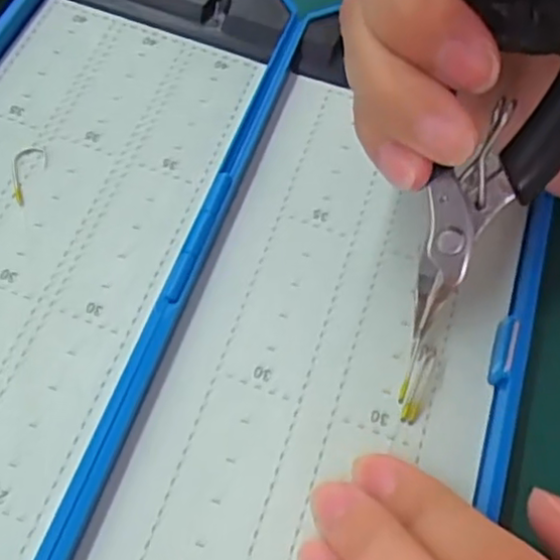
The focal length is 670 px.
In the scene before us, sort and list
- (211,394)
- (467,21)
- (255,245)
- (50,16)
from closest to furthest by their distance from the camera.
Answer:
(467,21)
(211,394)
(255,245)
(50,16)

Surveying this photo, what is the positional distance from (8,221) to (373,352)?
0.107m

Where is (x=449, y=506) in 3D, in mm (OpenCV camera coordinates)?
(34, 46, 142)

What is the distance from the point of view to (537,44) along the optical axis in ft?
0.491

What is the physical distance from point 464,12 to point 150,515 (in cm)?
12.7

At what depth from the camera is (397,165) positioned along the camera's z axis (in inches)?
6.03

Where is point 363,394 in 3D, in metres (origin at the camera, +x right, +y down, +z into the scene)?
(0.021, 0.029, 0.172)

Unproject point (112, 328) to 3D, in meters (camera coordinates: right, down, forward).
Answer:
(-0.044, 0.013, 0.171)

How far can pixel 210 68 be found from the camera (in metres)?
0.216

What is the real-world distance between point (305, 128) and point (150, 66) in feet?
0.181

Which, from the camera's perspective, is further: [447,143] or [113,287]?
[113,287]

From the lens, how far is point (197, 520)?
6.02 inches

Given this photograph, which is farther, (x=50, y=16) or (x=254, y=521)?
(x=50, y=16)

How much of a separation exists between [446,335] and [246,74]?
0.344ft

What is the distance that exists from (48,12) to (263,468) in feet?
0.546

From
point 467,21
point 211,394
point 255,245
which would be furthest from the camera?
point 255,245

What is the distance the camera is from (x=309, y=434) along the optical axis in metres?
0.166

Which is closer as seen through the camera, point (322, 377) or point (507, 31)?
point (507, 31)

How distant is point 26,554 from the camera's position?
144mm

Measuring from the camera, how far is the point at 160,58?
8.49 inches

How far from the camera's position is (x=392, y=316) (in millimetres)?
183

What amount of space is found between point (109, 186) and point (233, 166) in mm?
37

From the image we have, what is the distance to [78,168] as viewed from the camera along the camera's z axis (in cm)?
19.2
